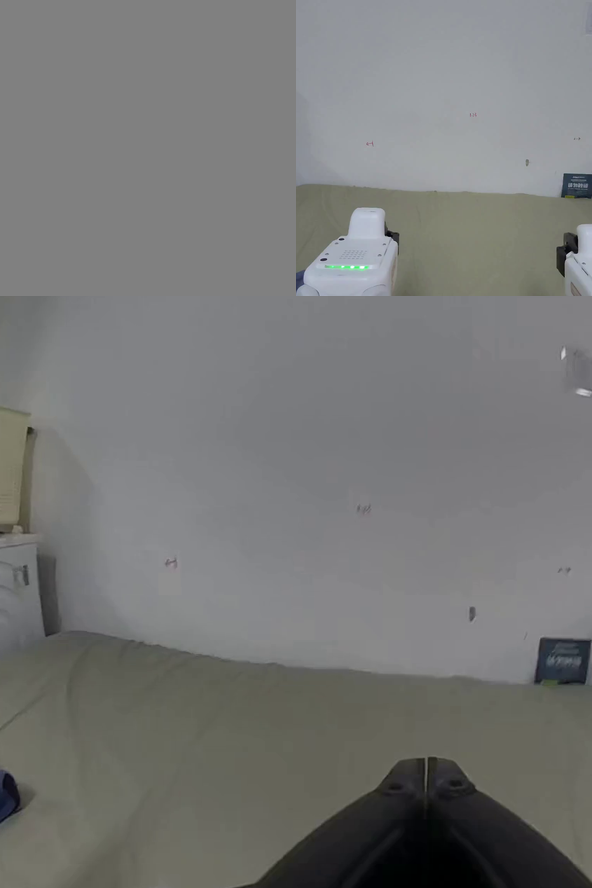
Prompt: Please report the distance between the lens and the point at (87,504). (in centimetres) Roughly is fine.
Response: Its depth is about 146 cm.

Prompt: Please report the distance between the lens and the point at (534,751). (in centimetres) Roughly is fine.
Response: Its depth is about 62 cm.

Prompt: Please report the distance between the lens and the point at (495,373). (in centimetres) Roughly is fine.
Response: Its depth is about 95 cm.

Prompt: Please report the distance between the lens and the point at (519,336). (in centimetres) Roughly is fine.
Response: Its depth is about 90 cm.

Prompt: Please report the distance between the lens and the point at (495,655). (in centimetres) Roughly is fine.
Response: Its depth is about 108 cm.

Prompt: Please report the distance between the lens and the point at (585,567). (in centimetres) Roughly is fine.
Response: Its depth is about 95 cm.

